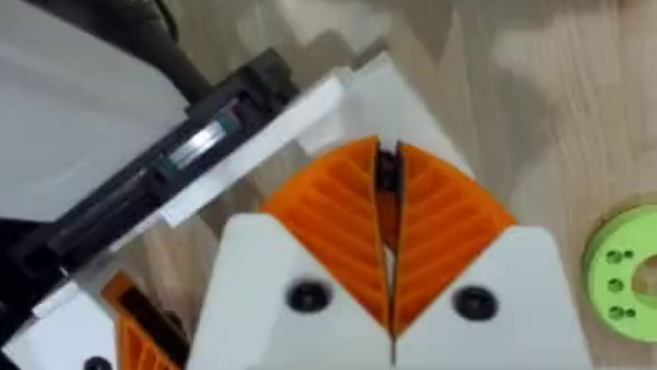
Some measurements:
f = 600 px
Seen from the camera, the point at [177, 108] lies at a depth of 18.8 cm.
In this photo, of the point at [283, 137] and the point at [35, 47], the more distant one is the point at [283, 137].
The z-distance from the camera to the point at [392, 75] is 18.8 cm.
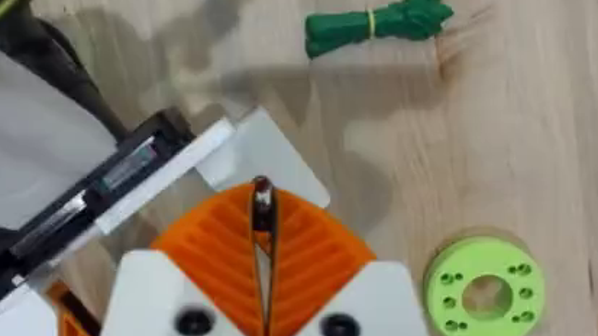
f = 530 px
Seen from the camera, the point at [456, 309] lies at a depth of 41.8 cm.
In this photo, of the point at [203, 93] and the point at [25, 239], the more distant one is the point at [203, 93].
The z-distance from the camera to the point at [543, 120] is 41.6 cm.
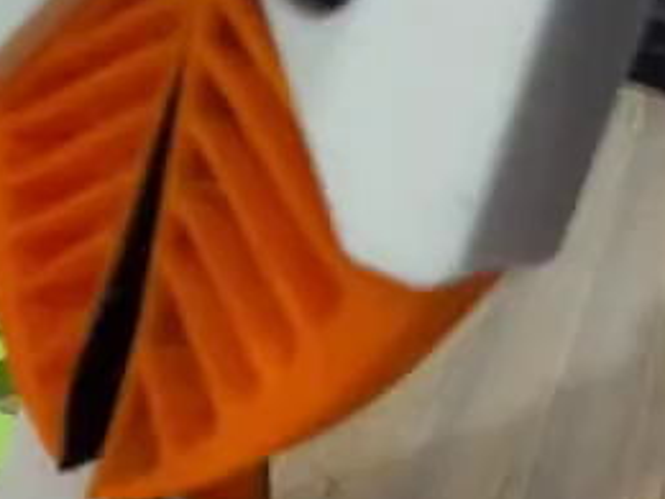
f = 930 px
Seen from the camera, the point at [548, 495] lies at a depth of 39.5 cm.
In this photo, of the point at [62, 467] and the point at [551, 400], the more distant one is the point at [551, 400].
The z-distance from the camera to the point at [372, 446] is 40.3 cm.
